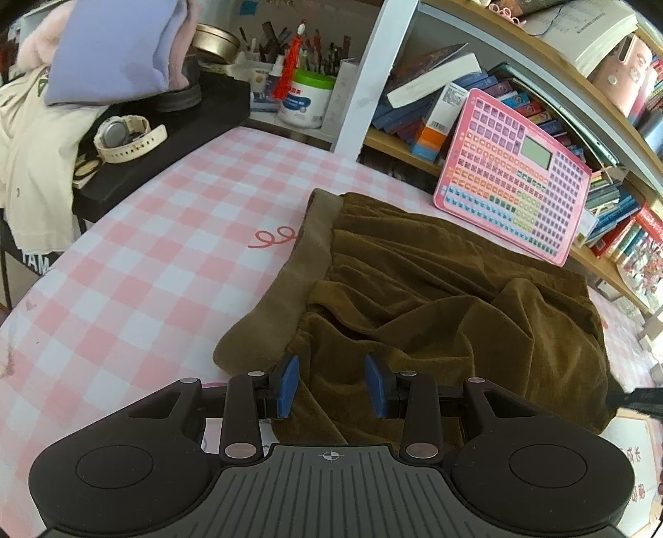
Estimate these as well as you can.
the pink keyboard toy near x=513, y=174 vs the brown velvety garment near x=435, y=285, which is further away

pink keyboard toy

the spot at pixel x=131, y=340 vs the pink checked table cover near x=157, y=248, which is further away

pink checked table cover near x=157, y=248

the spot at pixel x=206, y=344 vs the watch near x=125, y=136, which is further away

watch near x=125, y=136

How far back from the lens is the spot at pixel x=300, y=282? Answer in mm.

224

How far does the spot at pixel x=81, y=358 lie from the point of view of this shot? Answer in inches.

6

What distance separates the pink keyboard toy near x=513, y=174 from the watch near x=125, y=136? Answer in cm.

56

